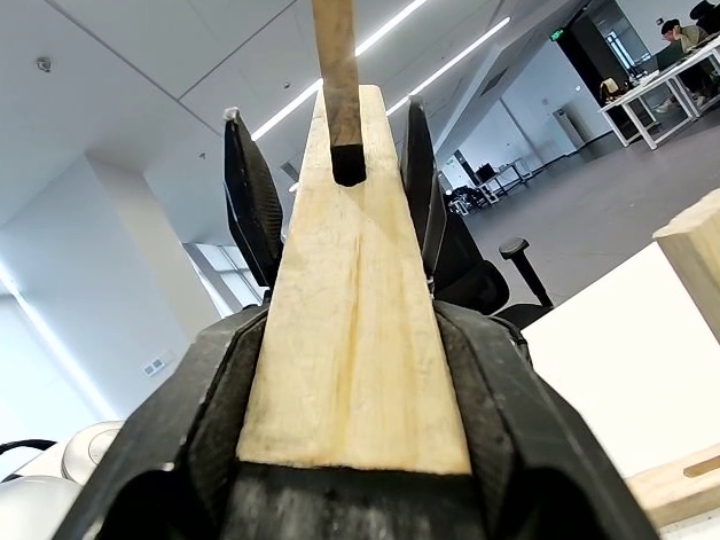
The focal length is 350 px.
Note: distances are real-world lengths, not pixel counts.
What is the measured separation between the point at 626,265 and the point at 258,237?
2.468ft

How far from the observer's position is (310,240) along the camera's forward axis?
0.326 feet

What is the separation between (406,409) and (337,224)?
0.06 m

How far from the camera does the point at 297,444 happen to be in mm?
61

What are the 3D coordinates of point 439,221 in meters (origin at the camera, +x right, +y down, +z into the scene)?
(0.027, -0.016, 0.118)

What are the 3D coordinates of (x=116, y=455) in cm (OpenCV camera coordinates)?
(-3.8, 2.9, 5.2)

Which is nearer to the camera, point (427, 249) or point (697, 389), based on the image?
point (427, 249)

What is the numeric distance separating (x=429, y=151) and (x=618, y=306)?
1.940ft

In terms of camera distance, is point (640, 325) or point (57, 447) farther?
point (640, 325)

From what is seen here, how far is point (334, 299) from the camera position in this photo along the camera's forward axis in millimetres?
83

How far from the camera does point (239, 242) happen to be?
11.5 cm

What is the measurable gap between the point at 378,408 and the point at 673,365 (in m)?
0.48

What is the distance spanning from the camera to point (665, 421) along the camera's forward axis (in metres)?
0.33

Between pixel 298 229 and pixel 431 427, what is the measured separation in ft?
0.22

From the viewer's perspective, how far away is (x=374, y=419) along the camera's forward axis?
0.207 feet

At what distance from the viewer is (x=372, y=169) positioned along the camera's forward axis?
0.396 feet

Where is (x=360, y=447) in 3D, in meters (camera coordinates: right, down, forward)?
(0.000, 0.032, 0.060)

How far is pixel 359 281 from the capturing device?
0.285ft

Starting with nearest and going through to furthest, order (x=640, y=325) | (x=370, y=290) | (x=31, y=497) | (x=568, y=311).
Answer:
(x=370, y=290) → (x=31, y=497) → (x=640, y=325) → (x=568, y=311)

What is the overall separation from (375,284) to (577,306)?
2.213ft

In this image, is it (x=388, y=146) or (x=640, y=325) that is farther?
(x=640, y=325)

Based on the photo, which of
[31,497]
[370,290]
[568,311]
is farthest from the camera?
[568,311]

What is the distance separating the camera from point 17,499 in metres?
0.20
